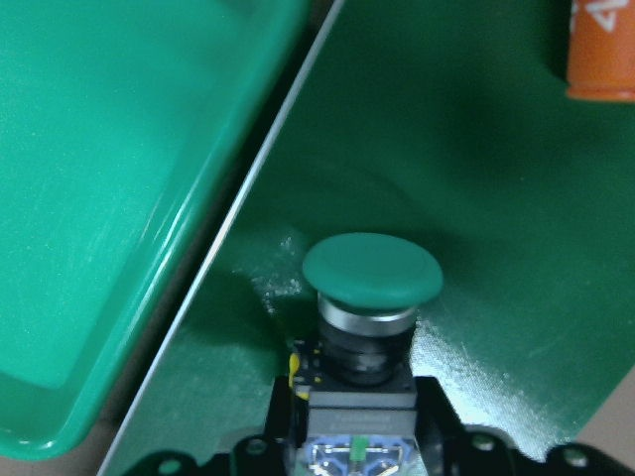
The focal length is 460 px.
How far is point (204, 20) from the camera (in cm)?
18.1
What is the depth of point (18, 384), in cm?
22.0
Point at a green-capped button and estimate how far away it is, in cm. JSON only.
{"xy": [378, 272], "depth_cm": 13.4}
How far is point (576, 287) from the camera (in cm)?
15.4
